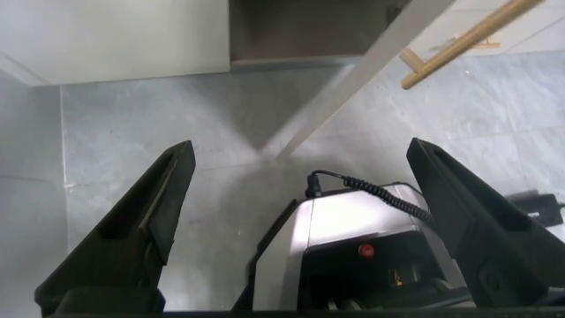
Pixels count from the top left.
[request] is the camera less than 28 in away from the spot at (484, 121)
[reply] no
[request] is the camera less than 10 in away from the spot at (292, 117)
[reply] no
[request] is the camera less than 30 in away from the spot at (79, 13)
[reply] yes
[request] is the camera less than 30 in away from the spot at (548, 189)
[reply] no
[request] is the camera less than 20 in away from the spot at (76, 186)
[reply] no
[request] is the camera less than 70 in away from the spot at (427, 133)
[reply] yes
